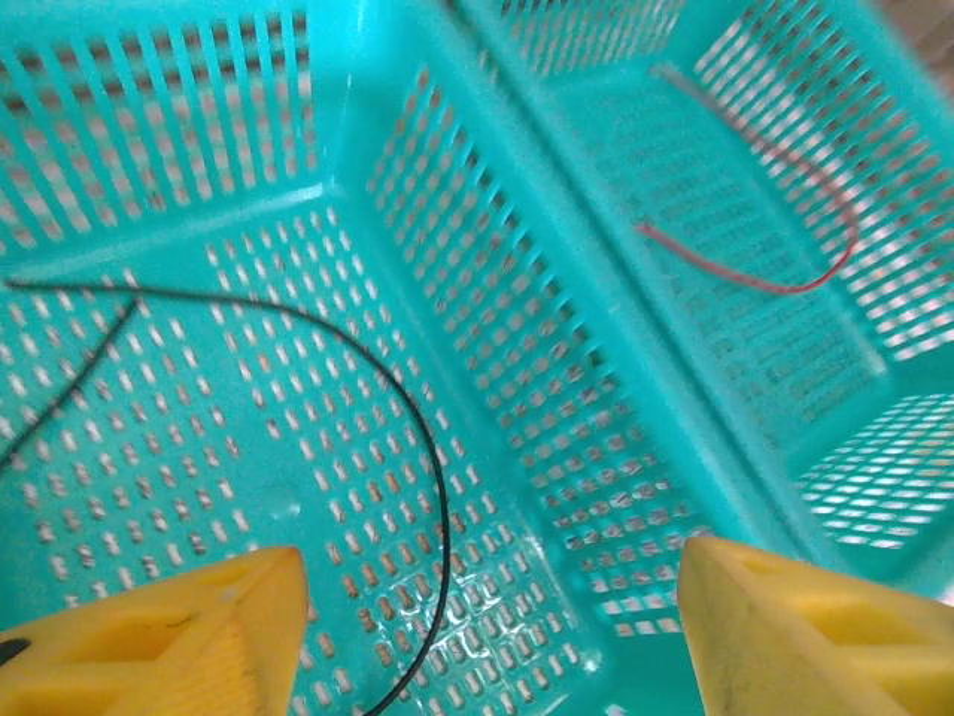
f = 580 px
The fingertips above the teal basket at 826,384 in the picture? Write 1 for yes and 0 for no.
0
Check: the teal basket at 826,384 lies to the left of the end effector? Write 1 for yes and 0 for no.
0
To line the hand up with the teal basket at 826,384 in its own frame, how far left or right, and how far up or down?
right: 0.214 meters / down: 0.101 meters
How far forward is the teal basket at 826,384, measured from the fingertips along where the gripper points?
0.251 meters
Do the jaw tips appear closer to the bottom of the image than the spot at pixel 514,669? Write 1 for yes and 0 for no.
0
